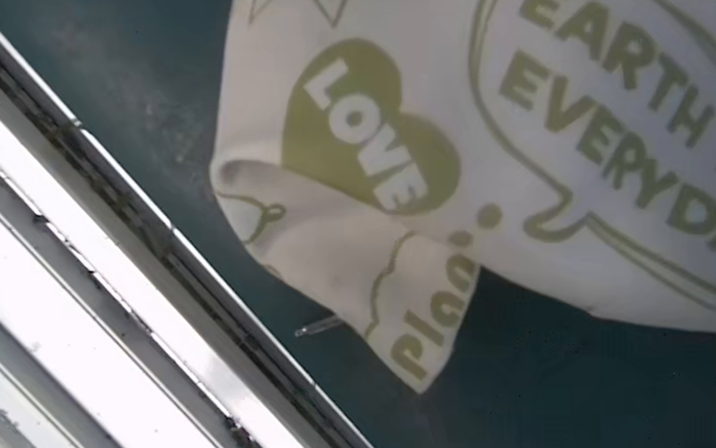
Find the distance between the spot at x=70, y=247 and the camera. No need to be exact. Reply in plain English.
The z-distance from the camera to the spot at x=70, y=247 is 15 cm.
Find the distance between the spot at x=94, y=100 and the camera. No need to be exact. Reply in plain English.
The z-distance from the camera to the spot at x=94, y=100 is 15 cm.
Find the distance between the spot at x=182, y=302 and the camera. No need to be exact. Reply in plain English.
The z-distance from the camera to the spot at x=182, y=302 is 16 cm.
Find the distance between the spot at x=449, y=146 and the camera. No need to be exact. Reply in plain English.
The z-distance from the camera to the spot at x=449, y=146 is 10 cm.
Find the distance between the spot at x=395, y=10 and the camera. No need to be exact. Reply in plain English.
The z-distance from the camera to the spot at x=395, y=10 is 10 cm.
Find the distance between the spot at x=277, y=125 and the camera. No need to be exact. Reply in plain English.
The z-distance from the camera to the spot at x=277, y=125 is 10 cm.
